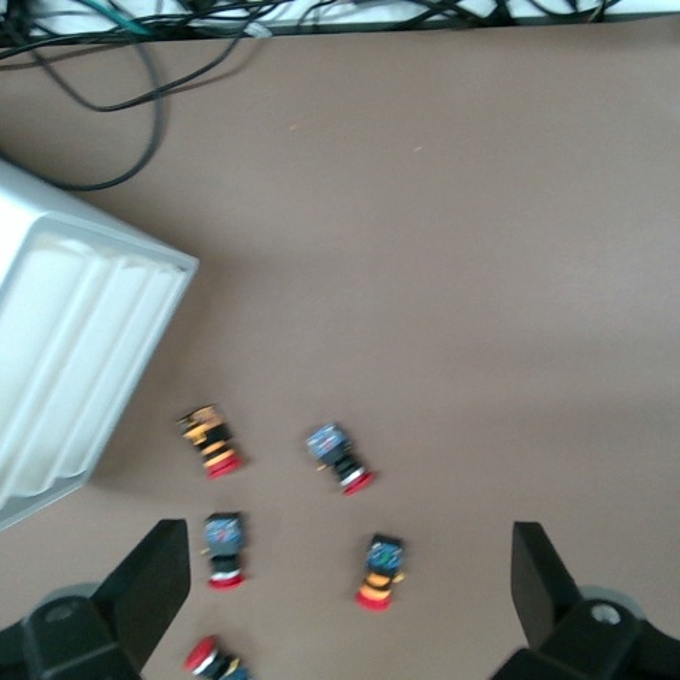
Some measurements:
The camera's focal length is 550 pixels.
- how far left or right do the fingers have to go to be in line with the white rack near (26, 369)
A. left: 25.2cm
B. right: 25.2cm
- A
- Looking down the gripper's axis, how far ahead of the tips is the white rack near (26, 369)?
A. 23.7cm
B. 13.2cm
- A
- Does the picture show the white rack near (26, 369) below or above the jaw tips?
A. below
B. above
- B
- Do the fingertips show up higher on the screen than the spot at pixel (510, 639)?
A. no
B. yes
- B
